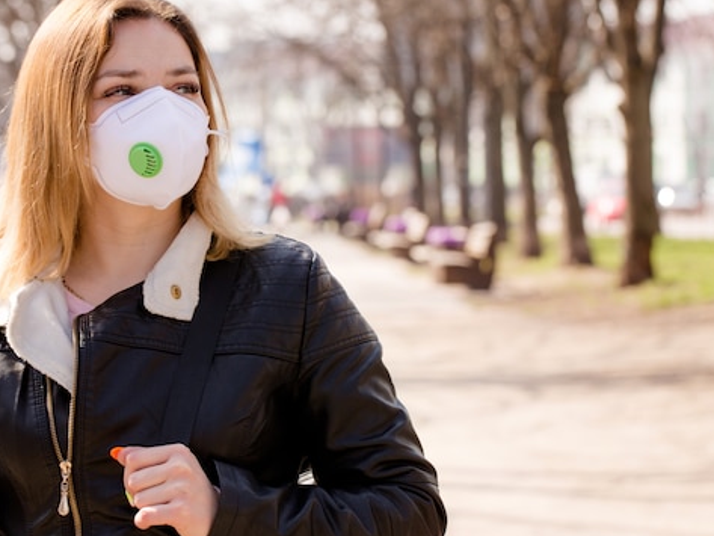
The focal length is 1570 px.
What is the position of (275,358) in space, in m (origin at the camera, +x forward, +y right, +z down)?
(2.35, -0.12, 0.14)

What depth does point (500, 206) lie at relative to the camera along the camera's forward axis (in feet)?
111

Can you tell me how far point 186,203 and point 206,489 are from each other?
62 cm

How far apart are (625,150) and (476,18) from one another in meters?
15.1

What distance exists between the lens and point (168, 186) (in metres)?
2.43

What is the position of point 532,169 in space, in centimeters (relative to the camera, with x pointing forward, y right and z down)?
(2982, 332, -186)

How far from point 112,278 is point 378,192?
74836 mm

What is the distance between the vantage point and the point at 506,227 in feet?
119

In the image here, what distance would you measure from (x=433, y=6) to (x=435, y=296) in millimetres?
13675

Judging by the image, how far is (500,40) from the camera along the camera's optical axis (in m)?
27.8

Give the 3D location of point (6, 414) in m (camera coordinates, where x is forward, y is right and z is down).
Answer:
(2.38, -0.53, 0.22)

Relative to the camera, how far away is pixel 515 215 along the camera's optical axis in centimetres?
6373

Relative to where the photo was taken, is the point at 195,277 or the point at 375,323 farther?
the point at 375,323

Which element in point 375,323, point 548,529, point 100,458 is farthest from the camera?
point 375,323

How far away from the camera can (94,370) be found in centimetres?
235

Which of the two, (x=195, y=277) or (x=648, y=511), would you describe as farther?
(x=648, y=511)

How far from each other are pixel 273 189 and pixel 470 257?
38950mm

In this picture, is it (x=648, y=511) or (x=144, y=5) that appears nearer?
(x=144, y=5)

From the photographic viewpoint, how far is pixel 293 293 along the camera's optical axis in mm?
2413

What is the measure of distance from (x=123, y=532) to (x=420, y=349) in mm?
12690

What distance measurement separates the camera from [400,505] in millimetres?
2333

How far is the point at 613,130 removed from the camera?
55309 mm

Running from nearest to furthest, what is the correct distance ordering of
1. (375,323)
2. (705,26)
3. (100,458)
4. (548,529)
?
(100,458)
(548,529)
(375,323)
(705,26)
